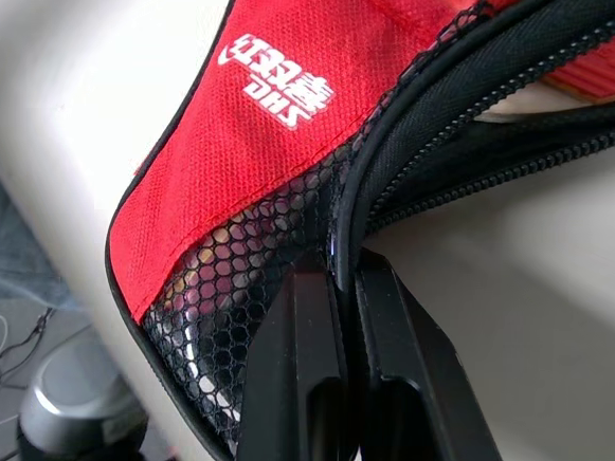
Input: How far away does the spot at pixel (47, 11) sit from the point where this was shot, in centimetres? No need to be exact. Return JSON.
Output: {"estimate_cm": 24}
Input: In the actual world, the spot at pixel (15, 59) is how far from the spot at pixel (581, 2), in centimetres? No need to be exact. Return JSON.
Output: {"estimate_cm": 29}
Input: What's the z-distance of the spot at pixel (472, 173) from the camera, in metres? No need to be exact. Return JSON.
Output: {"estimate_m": 0.10}
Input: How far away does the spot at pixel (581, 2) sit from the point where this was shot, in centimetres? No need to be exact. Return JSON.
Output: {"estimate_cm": 7}
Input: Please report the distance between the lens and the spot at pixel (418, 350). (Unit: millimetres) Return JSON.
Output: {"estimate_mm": 64}
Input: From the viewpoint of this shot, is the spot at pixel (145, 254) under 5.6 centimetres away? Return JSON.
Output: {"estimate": false}
